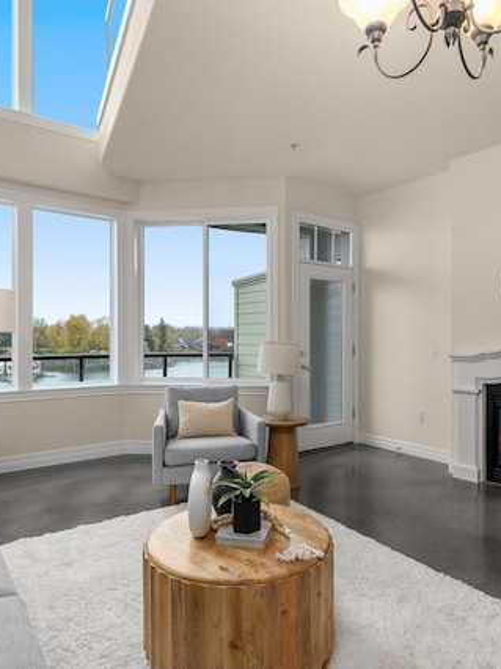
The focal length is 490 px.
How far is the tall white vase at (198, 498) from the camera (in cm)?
194.9
